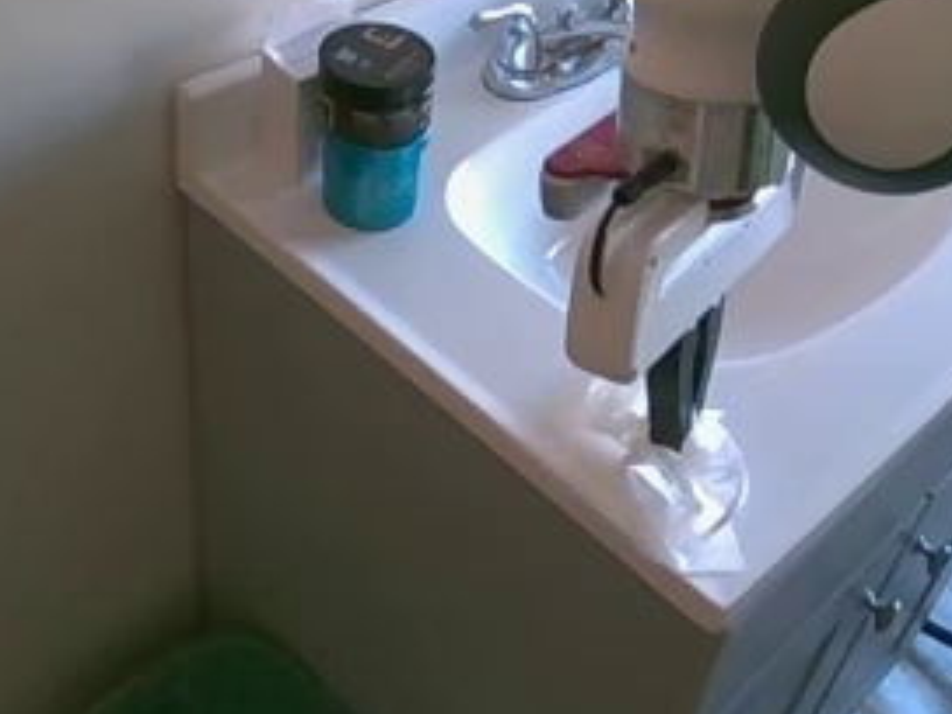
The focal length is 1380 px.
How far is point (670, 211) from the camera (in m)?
0.64
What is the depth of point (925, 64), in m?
0.49
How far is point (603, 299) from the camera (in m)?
0.63
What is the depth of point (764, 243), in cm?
74.2
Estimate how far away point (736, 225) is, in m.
0.70
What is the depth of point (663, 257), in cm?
62.7
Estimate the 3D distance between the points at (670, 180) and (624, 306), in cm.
6.5
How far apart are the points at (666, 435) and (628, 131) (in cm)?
19.1
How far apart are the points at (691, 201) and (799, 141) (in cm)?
11.1
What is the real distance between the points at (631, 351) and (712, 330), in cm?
11.7
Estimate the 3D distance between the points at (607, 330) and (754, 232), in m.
0.13
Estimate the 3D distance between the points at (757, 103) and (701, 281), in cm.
9.8
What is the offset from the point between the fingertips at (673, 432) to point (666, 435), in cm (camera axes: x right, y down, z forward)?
-0.5, 0.1, -0.8
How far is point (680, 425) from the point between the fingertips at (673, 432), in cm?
2.1
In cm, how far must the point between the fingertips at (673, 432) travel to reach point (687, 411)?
3.0
